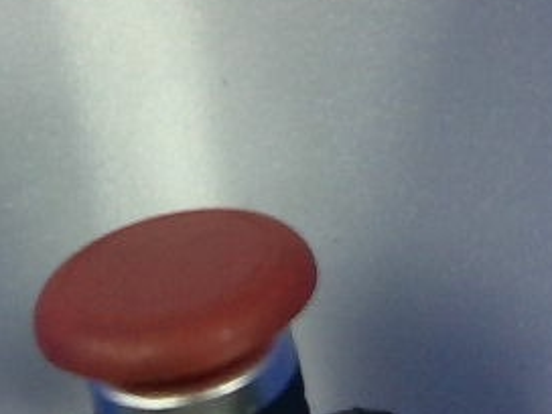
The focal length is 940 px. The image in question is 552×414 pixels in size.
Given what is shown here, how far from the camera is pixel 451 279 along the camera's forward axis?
0.621ft

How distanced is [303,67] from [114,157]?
39mm

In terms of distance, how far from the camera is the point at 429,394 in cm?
19.9

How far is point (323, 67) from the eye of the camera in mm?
172

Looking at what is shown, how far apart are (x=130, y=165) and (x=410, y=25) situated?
0.188 ft

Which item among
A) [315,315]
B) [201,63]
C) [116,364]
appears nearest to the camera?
[116,364]

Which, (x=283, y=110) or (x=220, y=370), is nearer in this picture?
(x=220, y=370)

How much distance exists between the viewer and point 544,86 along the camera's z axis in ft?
0.57

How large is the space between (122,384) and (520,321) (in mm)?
94

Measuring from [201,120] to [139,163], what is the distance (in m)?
0.01

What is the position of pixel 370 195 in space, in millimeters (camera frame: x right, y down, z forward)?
(18, -2, 182)

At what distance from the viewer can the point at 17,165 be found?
0.18 meters

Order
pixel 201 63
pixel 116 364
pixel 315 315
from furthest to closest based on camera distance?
1. pixel 315 315
2. pixel 201 63
3. pixel 116 364

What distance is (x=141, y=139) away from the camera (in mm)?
175

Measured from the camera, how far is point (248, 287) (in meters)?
0.13

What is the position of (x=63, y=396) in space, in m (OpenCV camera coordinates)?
(-0.044, 0.039, 0.196)

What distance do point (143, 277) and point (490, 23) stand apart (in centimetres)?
7.9

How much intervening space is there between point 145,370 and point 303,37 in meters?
0.07

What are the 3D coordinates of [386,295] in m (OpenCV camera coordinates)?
(0.021, 0.017, 0.190)

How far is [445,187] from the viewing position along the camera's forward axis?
182 millimetres

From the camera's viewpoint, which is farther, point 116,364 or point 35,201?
point 35,201

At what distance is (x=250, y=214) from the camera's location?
147 millimetres
